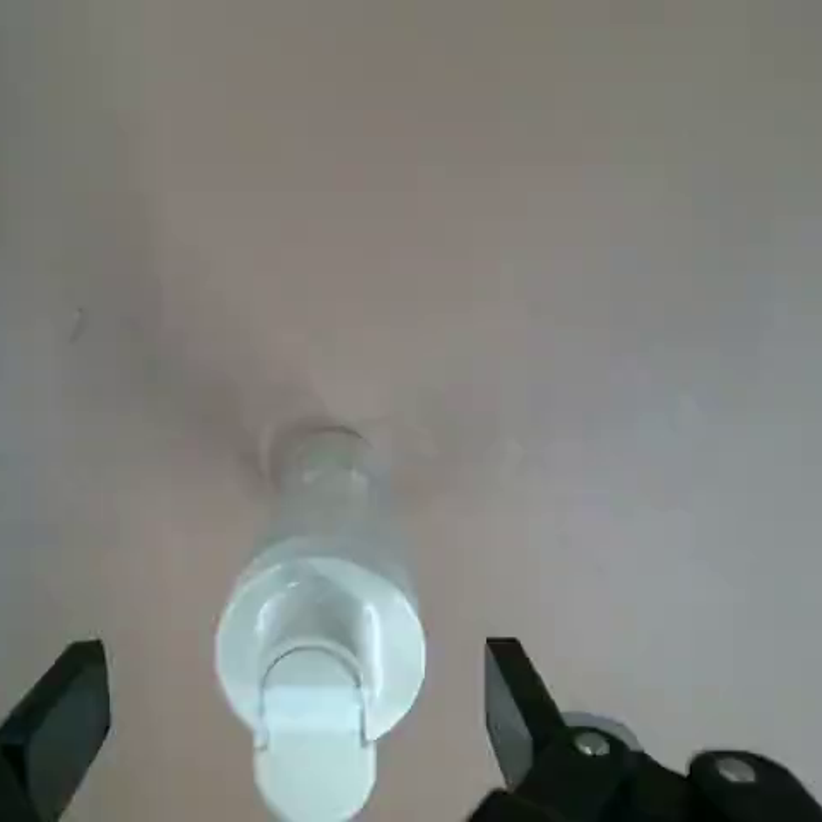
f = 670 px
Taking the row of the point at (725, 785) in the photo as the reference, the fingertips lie above it.
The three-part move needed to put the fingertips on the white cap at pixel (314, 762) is 3 millimetres to the right, 28 millimetres down and 2 millimetres back.
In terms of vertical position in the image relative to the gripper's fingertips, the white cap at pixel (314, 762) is further down.
